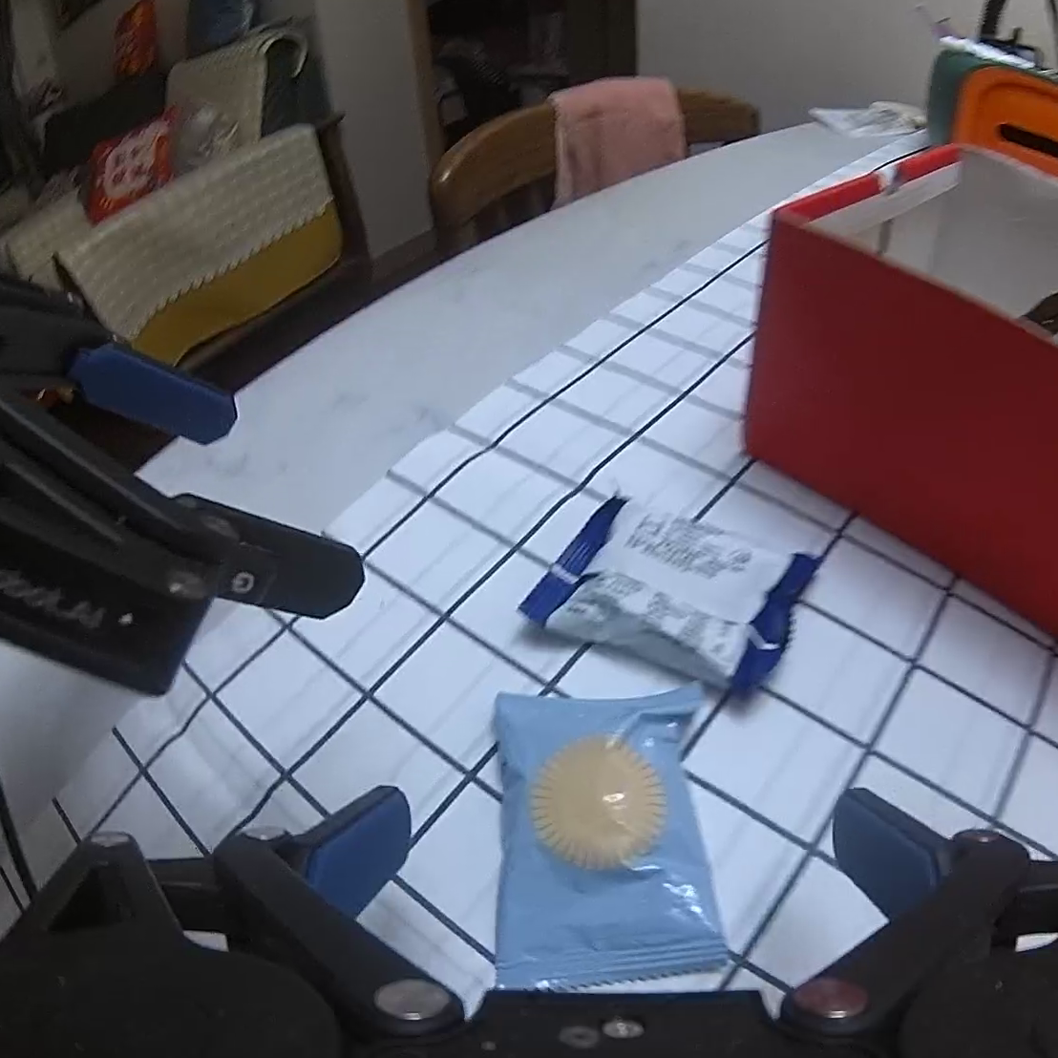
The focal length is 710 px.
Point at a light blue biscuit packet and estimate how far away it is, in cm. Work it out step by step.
Location: (604, 864)
Edge pixels: (503, 842), (699, 833)
Size in the image = √((699 − 503)² + (842 − 833)²) = 196 px
Real size ≈ 5.3 cm
Depth = focal length × real size ÷ size in the image = 710 × 5.3 ÷ 196 = 19.2 cm
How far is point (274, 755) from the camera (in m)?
0.208
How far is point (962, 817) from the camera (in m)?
0.194
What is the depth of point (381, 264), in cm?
184.8
